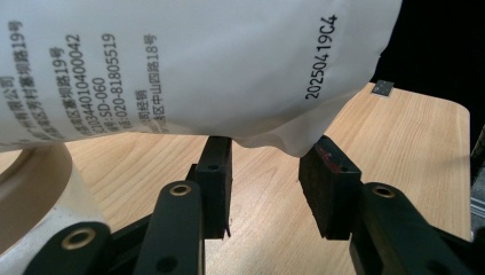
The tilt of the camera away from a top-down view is 53°.
